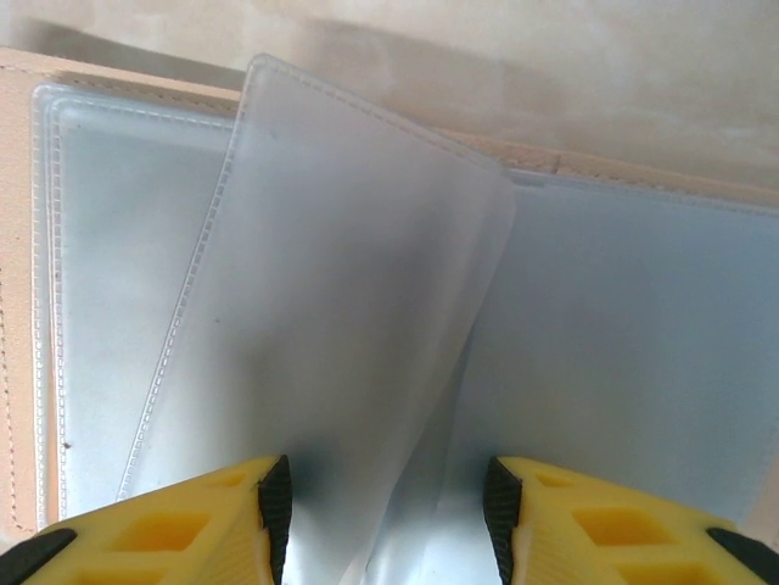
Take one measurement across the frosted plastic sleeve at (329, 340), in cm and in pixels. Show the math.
Physical size ≈ 5.2 cm
Endpoints: (185, 282), (443, 387)
Apparent size = √((443 − 185)² + (387 − 282)²) = 279 px
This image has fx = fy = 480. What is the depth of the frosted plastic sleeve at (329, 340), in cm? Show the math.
Depth = focal length × physical size ÷ apparent size = 480 × 5.2 ÷ 279 = 8.9 cm
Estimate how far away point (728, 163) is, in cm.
7.8
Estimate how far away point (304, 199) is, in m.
0.08
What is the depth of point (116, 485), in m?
0.10
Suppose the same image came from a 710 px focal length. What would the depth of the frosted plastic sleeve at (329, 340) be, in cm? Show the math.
Depth = focal length × physical size ÷ apparent size = 710 × 5.2 ÷ 279 = 13.2 cm
